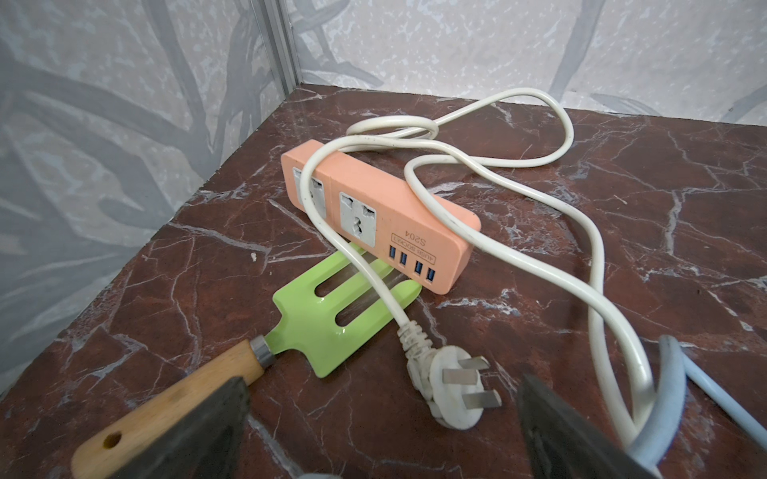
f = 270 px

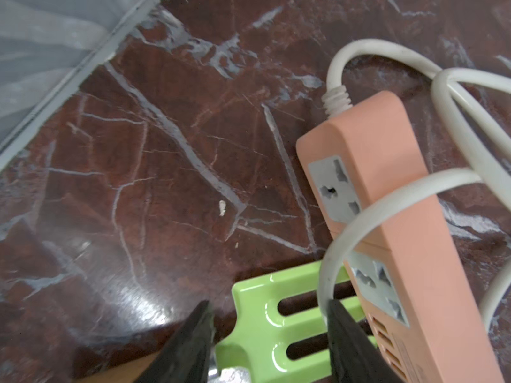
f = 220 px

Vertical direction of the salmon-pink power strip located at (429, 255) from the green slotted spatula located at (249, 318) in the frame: up
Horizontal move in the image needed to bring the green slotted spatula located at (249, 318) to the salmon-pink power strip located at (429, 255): right.
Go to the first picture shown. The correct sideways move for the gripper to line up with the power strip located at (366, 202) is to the left.
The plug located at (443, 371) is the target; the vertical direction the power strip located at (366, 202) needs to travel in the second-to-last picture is down.
